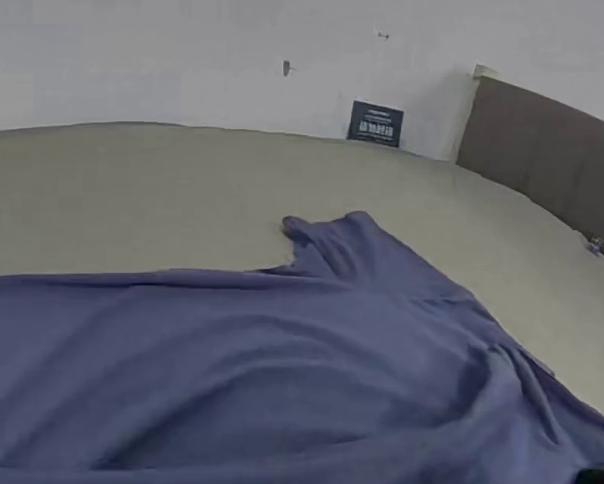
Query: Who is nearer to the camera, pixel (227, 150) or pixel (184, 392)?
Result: Pixel (184, 392).
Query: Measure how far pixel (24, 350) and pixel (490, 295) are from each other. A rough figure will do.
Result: 55 cm.
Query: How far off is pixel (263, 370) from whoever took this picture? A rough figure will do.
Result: 31 cm.
